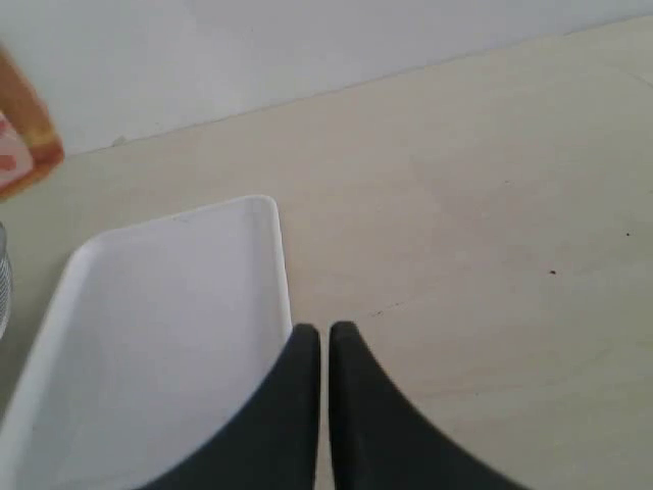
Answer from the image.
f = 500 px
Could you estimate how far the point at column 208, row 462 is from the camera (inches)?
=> ~2.5 in
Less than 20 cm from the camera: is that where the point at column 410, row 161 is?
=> No
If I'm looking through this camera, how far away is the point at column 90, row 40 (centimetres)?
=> ~59.2 cm
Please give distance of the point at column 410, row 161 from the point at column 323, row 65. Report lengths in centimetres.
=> ~22.4 cm
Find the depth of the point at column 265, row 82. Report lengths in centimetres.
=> ~65.4 cm
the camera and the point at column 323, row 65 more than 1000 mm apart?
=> No
